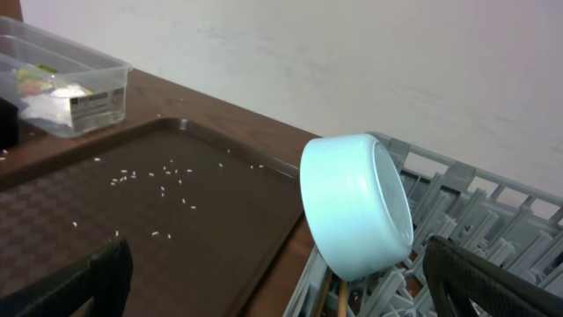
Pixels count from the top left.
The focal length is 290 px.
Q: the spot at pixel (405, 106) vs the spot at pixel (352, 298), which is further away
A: The spot at pixel (405, 106).
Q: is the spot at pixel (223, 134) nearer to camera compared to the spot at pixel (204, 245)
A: No.
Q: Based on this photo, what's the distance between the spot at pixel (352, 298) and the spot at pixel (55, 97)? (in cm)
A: ~43.9 cm.
